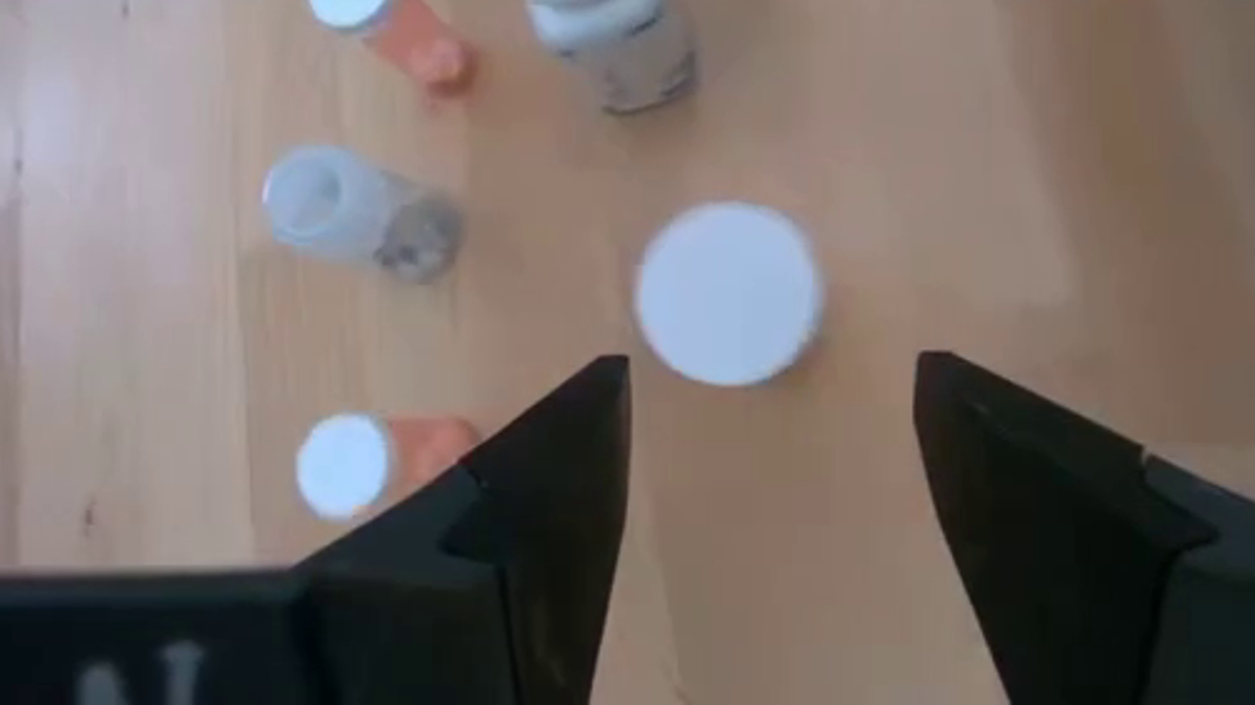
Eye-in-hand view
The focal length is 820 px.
d(the small bottle seen at (366,6), the white cap seen at (726,283)) ... 13.6 cm
the white cap seen at (726,283) range from camera ... 19.8 cm
the white cap seen at (726,283) width (real) ... 4.6 cm
estimated depth of the small bottle seen at (366,6) ... 23.5 cm
